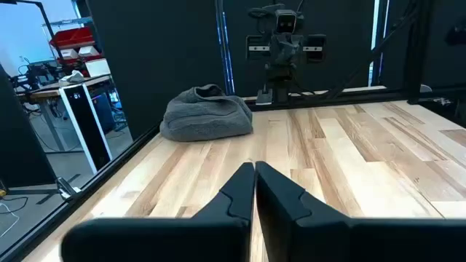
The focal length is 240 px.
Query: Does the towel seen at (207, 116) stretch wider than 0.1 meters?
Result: yep
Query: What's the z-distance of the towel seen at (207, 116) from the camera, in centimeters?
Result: About 62.0 centimeters from the camera.
